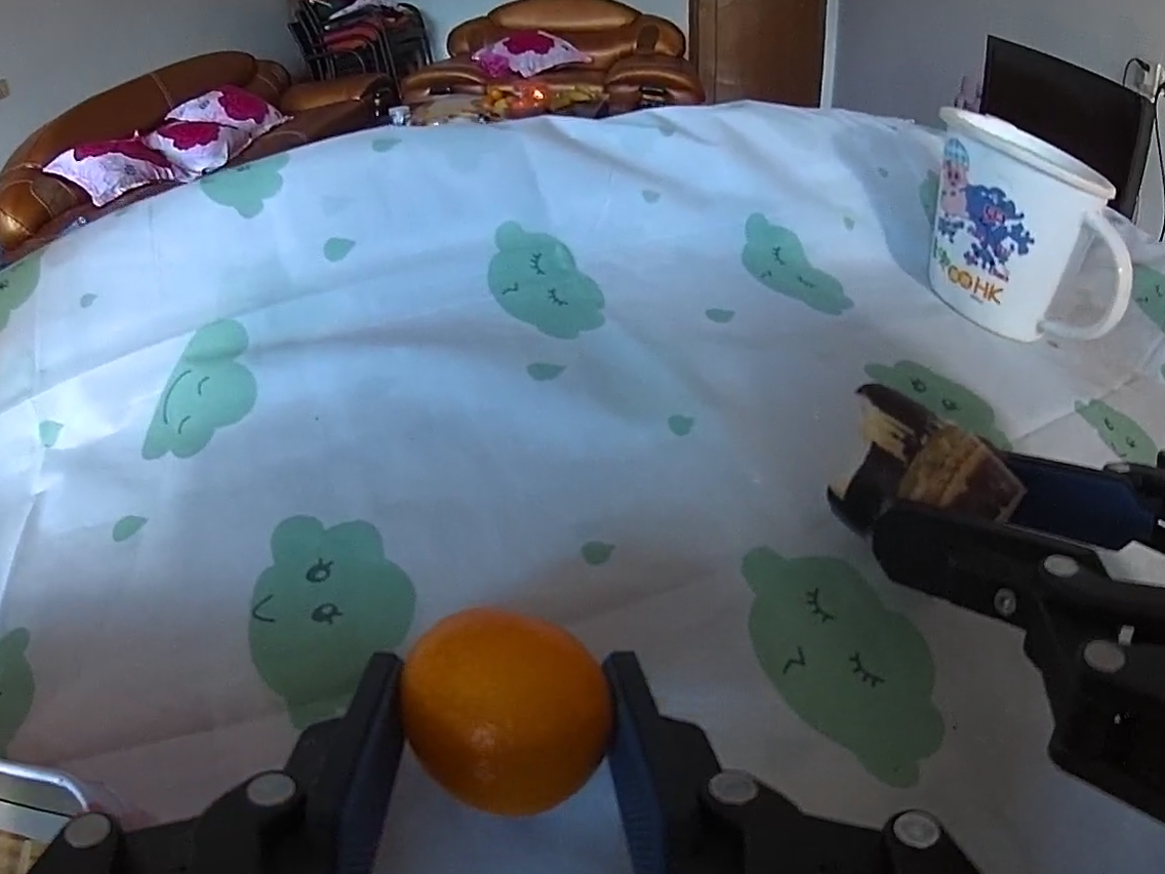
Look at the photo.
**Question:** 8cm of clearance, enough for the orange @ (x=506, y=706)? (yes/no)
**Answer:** Yes

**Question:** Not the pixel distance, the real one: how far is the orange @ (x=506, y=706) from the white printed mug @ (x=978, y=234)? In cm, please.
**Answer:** 28.9

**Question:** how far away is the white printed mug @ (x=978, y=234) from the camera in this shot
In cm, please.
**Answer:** 20.4

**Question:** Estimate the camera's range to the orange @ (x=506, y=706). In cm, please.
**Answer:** 9.6

